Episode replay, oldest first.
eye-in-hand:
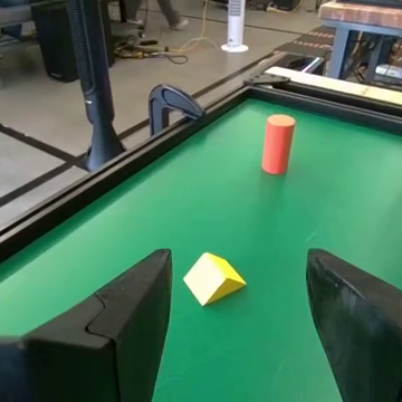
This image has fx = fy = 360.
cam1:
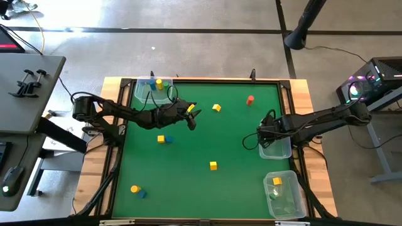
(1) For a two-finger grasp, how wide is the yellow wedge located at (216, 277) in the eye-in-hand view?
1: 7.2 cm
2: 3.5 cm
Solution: 2: 3.5 cm
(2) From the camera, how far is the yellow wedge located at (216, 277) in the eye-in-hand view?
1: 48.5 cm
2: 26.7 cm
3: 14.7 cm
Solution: 2: 26.7 cm
